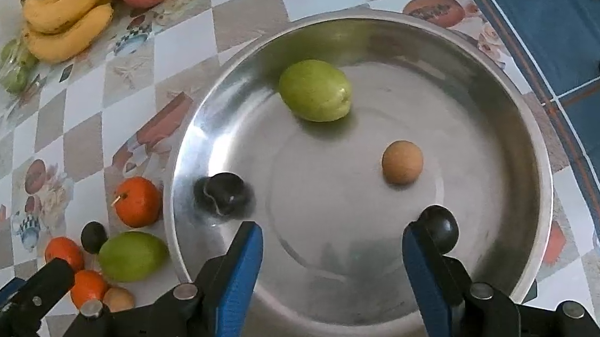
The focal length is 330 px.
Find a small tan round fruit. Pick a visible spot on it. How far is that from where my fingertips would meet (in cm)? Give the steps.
Where the fingertips would meet: pixel (332, 235), depth ≈ 12.9 cm
Small tan round fruit: pixel (404, 157), depth ≈ 18.8 cm
Forward = object depth - fingertip depth = 18.8 - 12.9 = 5.9 cm
Right of the fingertips ≈ 4.2 cm
Down from the fingertips ≈ -2.9 cm
Straight-line distance = √(forward² + right² + down²) = √(5.9² + 4.2² + (-2.9)²) = 7.8 cm
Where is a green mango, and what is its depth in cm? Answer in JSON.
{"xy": [128, 256], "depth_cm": 18.4}
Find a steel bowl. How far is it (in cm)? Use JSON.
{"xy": [332, 319], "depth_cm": 18.2}
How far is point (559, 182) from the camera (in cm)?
18.6
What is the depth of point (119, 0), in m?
0.327
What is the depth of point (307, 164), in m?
0.220
